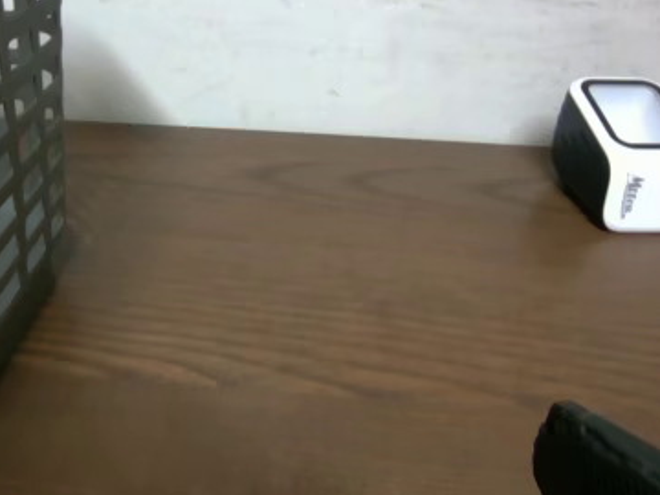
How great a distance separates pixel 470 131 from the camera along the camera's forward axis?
602 mm

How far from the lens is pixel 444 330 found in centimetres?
37.2

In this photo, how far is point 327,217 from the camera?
46.5 cm

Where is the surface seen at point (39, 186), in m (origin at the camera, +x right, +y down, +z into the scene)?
(-0.151, -0.032, 0.292)

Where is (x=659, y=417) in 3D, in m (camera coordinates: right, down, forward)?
(0.168, 0.087, 0.335)

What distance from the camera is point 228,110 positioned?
22.59 inches

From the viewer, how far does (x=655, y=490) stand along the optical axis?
75 mm

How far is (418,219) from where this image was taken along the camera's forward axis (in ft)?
1.562

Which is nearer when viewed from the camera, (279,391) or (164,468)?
(164,468)

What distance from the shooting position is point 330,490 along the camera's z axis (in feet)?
0.893

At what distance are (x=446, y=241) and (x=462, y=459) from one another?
0.628ft

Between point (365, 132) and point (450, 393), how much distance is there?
329 millimetres

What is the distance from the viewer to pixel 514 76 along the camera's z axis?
0.573m

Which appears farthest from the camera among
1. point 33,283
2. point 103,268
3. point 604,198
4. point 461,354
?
point 604,198

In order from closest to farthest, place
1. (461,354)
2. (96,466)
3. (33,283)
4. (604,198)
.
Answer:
(96,466), (33,283), (461,354), (604,198)

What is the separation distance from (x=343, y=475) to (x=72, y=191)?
31.8cm

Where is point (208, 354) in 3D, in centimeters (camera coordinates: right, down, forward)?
(-6.9, 6.0, 33.1)

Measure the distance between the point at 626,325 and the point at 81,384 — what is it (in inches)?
12.86

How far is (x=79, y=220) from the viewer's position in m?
0.428

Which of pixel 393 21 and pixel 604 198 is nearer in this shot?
pixel 604 198

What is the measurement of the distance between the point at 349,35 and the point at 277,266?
250 millimetres

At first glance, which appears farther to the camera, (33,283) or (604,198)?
(604,198)

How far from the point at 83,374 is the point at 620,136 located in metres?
0.414
